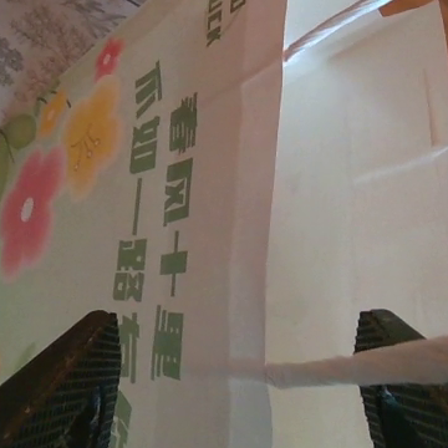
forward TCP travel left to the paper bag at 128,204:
2.7 in
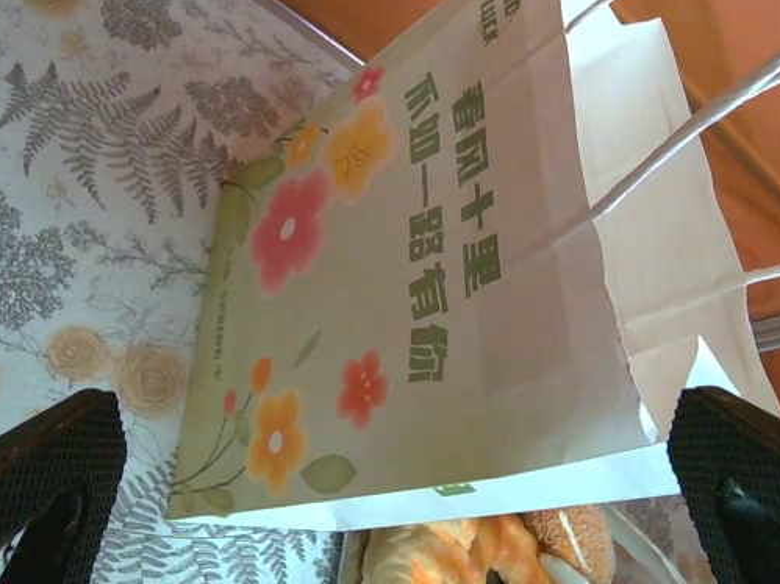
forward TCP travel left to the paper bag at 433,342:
3.8 in
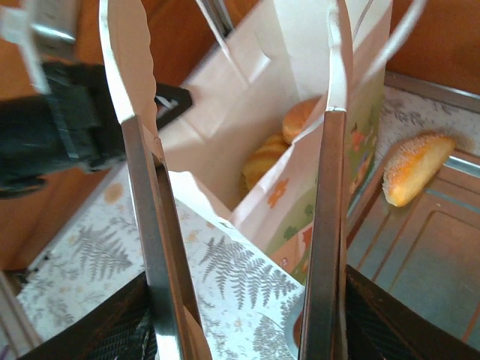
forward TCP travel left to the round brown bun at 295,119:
10.0 in
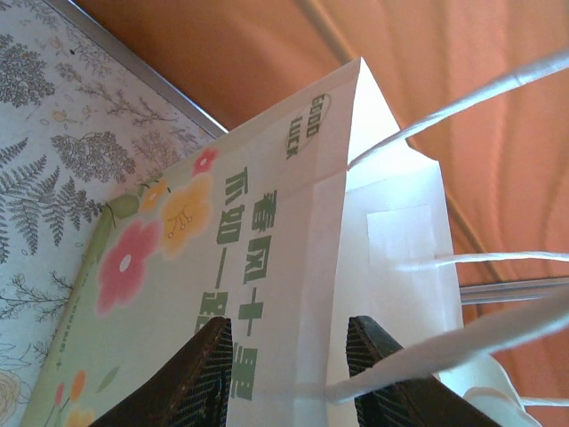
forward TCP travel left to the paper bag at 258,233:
2.5 in
